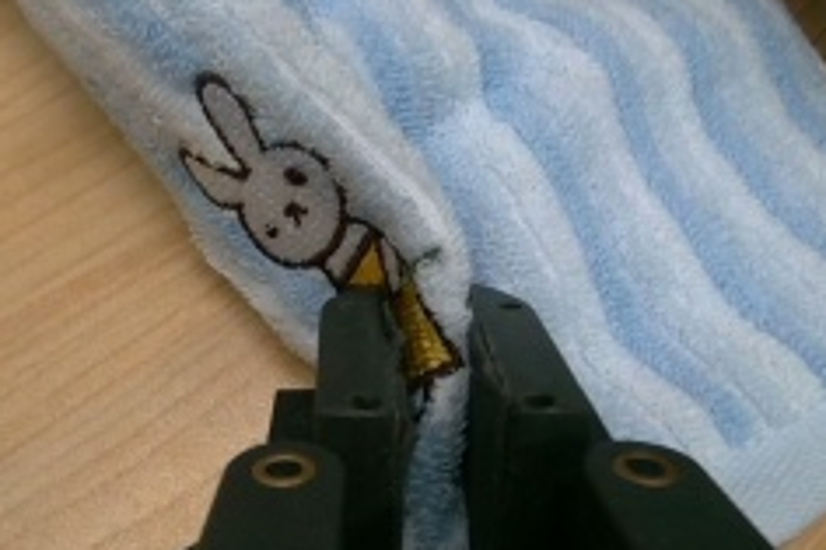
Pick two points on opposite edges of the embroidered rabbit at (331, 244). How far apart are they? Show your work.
Physical size ≈ 4.4 cm
Edge pixels: (210, 123), (453, 366)
Size in the image = sqrt((453 - 210)^2 + (366 - 123)^2) = 344 px
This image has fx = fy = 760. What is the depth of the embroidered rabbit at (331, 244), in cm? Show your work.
Distance = focal length * physical size / size in the image = 760 * 4.4 / 344 = 9.7 cm
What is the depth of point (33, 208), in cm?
12.3
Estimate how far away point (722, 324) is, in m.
0.114
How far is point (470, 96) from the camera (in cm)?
13.5
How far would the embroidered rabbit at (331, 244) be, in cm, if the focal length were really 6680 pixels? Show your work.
Distance = focal length * physical size / size in the image = 6680 * 4.4 / 344 = 85.4 cm
